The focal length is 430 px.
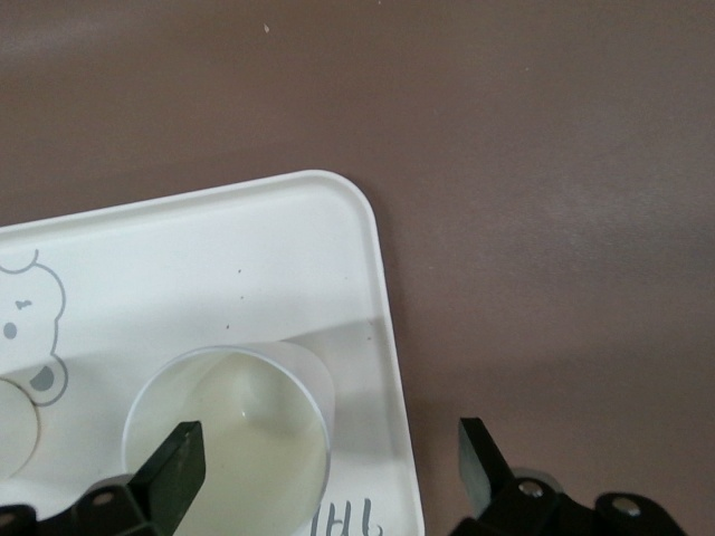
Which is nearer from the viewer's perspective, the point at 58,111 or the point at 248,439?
the point at 248,439

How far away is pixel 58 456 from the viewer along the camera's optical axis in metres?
0.249

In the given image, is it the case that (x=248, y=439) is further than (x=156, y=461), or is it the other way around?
(x=248, y=439)

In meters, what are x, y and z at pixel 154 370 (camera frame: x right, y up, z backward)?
(-0.117, -0.057, -0.246)

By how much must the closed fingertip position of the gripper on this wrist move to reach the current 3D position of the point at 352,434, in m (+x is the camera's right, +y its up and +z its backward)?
(0.007, -0.030, -0.070)

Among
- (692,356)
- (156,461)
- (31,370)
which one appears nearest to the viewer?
(156,461)

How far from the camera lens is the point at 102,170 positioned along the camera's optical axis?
253mm

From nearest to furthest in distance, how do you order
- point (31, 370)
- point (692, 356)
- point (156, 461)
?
1. point (156, 461)
2. point (692, 356)
3. point (31, 370)

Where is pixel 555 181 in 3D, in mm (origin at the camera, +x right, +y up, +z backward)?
(104, 47, -230)

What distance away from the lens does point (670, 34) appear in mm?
226

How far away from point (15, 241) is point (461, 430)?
0.272 metres

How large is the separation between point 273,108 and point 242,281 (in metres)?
0.100

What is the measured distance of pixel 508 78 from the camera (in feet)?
0.764

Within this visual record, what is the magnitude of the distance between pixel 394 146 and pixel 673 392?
0.639 ft

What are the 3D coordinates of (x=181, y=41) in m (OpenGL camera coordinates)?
(-0.104, 0.133, -0.250)

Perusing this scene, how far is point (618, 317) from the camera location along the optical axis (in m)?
0.225

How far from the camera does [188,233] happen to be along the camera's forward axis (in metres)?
0.245

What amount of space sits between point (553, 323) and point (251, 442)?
0.170 m

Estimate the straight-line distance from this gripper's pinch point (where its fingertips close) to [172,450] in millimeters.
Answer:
58

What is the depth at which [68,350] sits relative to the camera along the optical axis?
0.250 meters

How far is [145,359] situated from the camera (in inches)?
9.68

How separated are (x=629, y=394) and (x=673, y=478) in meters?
0.047

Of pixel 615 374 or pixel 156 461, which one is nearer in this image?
pixel 156 461

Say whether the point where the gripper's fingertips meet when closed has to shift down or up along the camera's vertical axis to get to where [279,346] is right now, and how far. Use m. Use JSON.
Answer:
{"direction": "up", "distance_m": 0.020}

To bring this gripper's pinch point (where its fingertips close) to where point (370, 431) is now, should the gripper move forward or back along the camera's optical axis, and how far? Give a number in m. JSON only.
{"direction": "forward", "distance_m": 0.069}

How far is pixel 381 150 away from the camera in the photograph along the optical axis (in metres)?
0.238

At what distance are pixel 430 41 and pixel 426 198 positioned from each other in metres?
0.087
